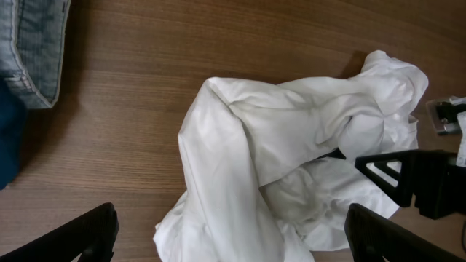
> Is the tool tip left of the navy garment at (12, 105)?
no
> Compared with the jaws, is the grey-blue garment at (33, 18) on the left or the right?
left
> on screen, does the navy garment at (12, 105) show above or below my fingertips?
above
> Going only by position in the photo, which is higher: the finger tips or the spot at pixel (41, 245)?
the finger tips
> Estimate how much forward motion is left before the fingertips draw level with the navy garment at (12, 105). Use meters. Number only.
0.114
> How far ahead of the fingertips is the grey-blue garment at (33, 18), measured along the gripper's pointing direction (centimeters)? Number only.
18.1
